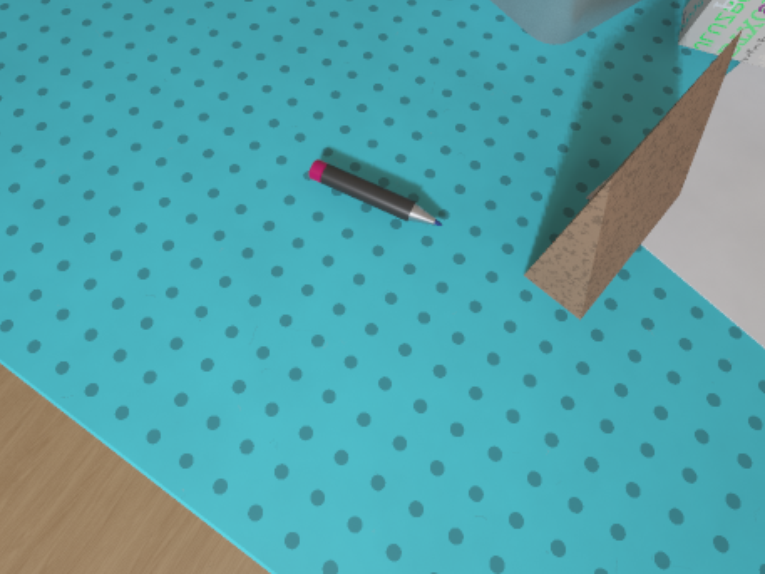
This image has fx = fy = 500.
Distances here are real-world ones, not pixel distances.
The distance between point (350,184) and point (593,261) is 16 centimeters.
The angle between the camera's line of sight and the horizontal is 69°.
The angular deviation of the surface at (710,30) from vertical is 0°.
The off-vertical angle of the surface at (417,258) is 90°.
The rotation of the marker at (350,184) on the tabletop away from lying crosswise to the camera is 26°.
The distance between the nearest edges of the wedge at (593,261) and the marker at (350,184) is 6 centimeters.
